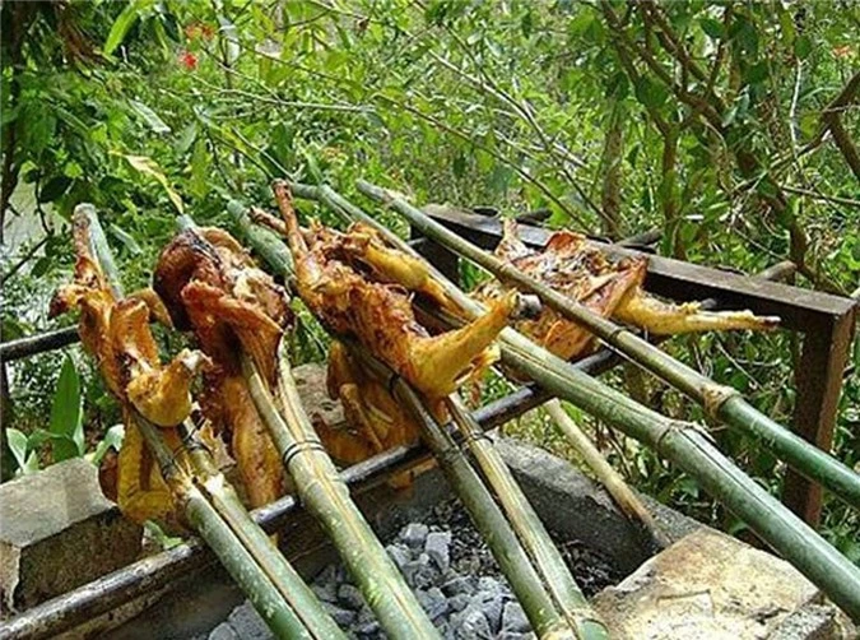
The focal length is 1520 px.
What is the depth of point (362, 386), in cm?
191.0
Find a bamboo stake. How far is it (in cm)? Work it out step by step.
Location: (331, 494)
Opposite edges: (186, 218), (408, 635)
Span in pixels = √((408 - 186)² + (635 - 218)²) = 472 px
True span ≈ 48.7 cm
Depth = focal length · true span / span in pixels = 1520 · 48.7 / 472 = 156.8 cm
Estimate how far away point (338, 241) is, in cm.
199.5
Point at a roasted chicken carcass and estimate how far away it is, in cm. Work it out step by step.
Location: (130, 375)
Opposite edges: (82, 212), (168, 523)
Span in pixels = √((168 - 82)² + (523 - 212)²) = 323 px
True span ≈ 37.2 cm
Depth = focal length · true span / span in pixels = 1520 · 37.2 / 323 = 175.1 cm
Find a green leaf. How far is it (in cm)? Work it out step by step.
Location: (68, 414)
Opposite edges: (66, 459), (68, 356)
Span in pixels = √((68 - 66)² + (459 - 356)²) = 103 px
True span ≈ 18.5 cm
Depth = focal length · true span / span in pixels = 1520 · 18.5 / 103 = 273.0 cm
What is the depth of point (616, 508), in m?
2.47
